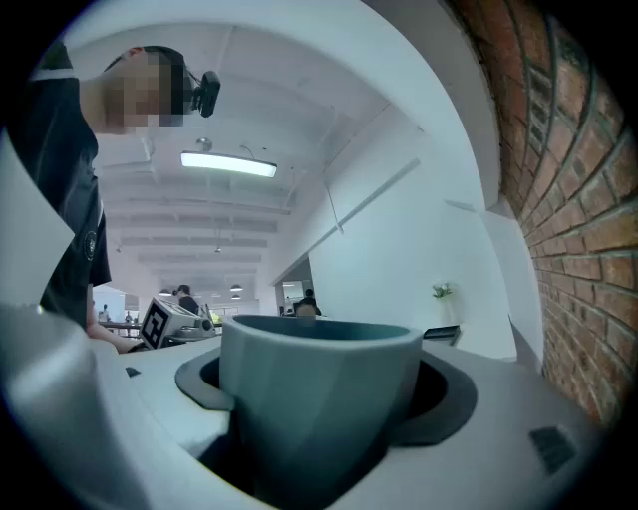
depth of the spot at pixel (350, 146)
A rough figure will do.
1.8 metres
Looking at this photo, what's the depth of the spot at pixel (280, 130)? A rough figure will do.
1.7 metres
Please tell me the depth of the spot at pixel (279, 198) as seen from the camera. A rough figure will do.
3.2 metres
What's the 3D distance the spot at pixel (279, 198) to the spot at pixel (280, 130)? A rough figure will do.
1.6 metres
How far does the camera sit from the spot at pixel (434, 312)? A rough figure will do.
1.0 metres
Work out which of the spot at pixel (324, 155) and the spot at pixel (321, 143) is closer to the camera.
The spot at pixel (321, 143)
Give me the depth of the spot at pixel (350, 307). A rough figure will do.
1.9 metres
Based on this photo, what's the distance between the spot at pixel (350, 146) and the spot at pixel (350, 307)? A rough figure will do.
2.2 metres
